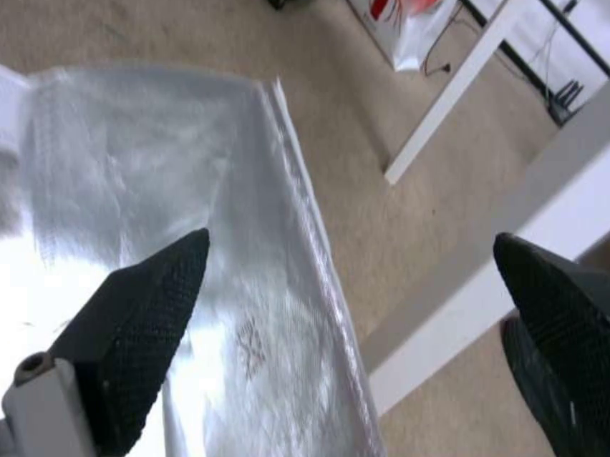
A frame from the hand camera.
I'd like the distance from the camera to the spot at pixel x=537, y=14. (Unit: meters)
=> Around 2.29 m
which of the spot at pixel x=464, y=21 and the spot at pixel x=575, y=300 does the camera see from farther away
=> The spot at pixel x=464, y=21
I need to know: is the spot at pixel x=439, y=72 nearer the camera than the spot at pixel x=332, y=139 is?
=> No
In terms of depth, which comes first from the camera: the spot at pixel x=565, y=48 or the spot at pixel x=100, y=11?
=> The spot at pixel x=100, y=11
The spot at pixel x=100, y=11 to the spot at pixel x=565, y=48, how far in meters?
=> Around 2.83 m
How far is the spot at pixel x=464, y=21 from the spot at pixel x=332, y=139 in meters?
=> Around 1.94 m
